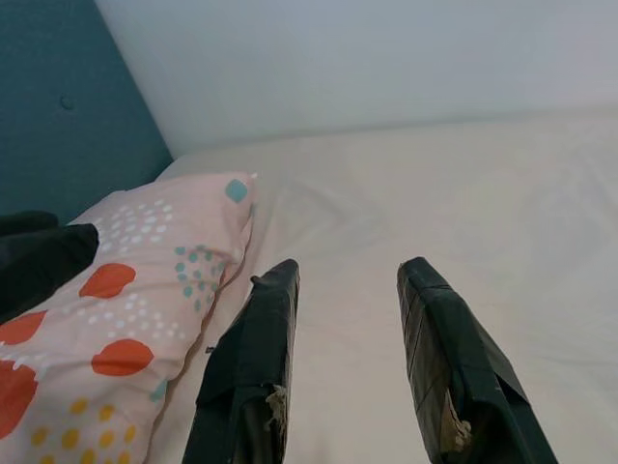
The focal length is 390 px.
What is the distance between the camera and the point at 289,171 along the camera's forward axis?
82.1 cm

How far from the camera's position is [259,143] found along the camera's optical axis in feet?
3.101

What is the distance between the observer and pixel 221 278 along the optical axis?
55.3 cm

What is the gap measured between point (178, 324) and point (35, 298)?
33.2cm

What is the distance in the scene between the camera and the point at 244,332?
69mm

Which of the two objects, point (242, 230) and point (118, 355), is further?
point (242, 230)

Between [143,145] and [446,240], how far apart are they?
73.2 cm

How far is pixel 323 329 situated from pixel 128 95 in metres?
0.735

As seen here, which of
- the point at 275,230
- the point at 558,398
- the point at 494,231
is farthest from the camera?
the point at 275,230

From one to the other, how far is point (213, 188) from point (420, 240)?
325 millimetres

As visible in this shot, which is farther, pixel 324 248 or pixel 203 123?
pixel 203 123

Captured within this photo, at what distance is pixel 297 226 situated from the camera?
26.62 inches

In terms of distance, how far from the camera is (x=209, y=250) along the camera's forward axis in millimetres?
534

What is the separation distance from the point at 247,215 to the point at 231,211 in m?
0.040

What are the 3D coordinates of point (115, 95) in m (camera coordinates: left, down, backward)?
(0.433, -0.295, -0.862)

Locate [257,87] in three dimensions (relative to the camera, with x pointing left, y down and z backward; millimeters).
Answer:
(119, -317, -879)

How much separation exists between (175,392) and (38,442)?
0.151m

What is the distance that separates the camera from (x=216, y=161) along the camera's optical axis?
3.021 feet

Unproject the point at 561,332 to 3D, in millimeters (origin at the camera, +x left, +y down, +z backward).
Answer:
(-273, 112, -422)

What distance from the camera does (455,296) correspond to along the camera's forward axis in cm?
8.0

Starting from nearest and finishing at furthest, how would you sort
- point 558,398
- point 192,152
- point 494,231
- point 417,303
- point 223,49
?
point 417,303 < point 558,398 < point 494,231 < point 223,49 < point 192,152

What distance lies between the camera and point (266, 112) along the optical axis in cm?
90.9

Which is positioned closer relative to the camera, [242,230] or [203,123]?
[242,230]
